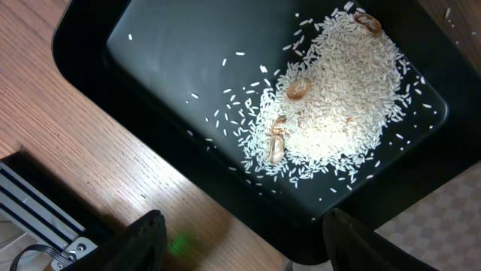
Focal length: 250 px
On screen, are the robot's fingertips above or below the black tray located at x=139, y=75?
below
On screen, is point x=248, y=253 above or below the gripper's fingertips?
below
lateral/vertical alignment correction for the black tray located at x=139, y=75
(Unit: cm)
left 8.7 cm / up 2.7 cm
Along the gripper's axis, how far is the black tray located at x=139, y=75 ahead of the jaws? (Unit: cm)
13.6 cm
